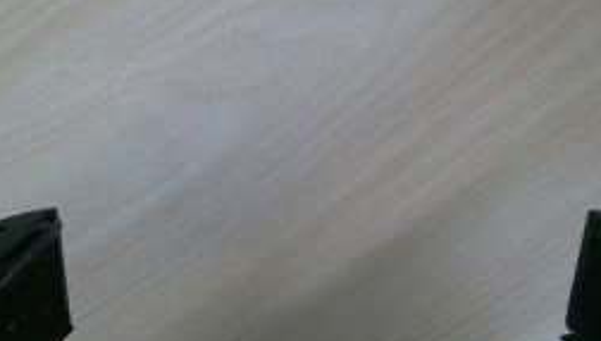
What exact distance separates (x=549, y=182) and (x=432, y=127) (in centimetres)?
3.2

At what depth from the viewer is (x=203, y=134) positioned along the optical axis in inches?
5.62

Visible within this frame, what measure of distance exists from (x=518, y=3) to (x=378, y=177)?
61 mm

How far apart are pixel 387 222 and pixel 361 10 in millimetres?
59

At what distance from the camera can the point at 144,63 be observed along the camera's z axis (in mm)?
147

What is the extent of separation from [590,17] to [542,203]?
0.170 ft

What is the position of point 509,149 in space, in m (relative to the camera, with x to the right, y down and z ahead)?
(0.054, -0.005, 0.138)

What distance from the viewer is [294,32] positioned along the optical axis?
147 millimetres

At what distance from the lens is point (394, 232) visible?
13.5cm

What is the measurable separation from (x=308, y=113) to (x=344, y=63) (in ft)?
0.056

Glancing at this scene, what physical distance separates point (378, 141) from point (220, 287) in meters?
0.057

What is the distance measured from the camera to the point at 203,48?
14.7 centimetres

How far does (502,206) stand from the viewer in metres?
0.135

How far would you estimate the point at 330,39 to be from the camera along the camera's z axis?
0.146 m

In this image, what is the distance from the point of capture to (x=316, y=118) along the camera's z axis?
142 millimetres

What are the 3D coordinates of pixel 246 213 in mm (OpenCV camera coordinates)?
(-15, 12, 138)

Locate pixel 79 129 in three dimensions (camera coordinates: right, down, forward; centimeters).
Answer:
(-6.3, -1.2, 14.5)

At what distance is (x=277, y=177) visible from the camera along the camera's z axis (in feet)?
0.458
